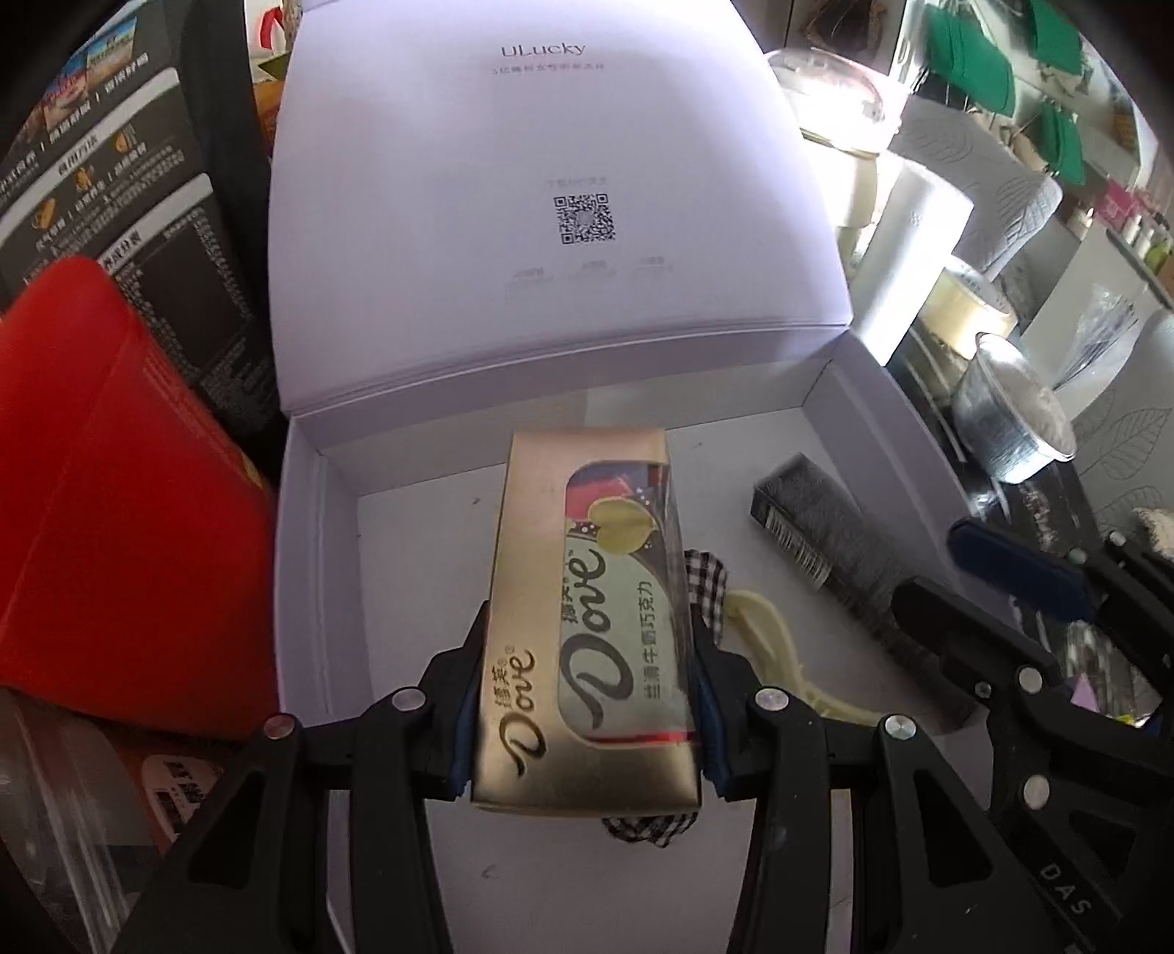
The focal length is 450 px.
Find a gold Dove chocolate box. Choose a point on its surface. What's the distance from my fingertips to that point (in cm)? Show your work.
Where the fingertips would meet: pixel (583, 614), depth ~ 13.1 cm
Gold Dove chocolate box: pixel (585, 726), depth ~ 8.0 cm
Forward = object depth - fingertip depth = 8.0 - 13.1 = -5.1 cm
Right of the fingertips ~ 0.0 cm
Down from the fingertips ~ 1.0 cm
Distance = sqrt(forward**2 + right**2 + down**2) = sqrt((-5.1)**2 + 0.0**2 + 1.0**2) = 5.2 cm
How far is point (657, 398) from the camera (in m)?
0.170
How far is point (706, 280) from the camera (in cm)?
14.1
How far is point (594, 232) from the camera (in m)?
0.131
